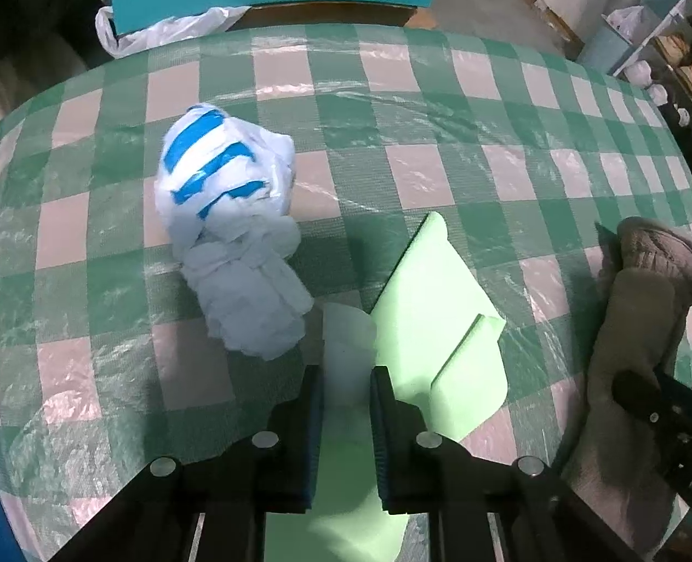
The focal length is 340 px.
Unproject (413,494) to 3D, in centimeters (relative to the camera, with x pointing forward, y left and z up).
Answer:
(6.3, -1.5, -4.8)

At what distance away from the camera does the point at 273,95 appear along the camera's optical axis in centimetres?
15.1

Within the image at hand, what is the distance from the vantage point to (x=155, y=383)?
11.4cm

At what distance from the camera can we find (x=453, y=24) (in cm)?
78.1

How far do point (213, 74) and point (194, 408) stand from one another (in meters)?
0.164

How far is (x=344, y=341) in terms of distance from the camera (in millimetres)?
128

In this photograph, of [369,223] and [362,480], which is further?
[369,223]

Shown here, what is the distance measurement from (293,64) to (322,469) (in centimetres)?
19.5

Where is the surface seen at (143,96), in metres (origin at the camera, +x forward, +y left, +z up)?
(0.136, 0.108, 0.100)

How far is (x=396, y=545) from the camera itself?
10.9 cm

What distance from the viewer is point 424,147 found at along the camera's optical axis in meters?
0.163

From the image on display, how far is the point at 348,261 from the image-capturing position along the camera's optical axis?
0.145m

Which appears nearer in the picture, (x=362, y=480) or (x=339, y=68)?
(x=362, y=480)

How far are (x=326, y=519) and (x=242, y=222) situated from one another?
0.380 feet

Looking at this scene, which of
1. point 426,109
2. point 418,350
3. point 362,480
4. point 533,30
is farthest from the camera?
point 533,30

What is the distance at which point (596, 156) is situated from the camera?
189mm

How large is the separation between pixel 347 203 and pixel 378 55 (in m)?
0.098

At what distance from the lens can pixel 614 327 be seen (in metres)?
0.149

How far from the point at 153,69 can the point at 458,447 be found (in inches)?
8.65

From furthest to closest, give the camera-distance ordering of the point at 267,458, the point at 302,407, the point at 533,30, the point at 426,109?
the point at 533,30
the point at 426,109
the point at 302,407
the point at 267,458

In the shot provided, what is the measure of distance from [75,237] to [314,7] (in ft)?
1.079

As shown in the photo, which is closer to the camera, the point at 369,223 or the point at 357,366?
the point at 357,366

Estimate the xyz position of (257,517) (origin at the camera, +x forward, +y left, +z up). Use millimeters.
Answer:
(54, 18, -48)
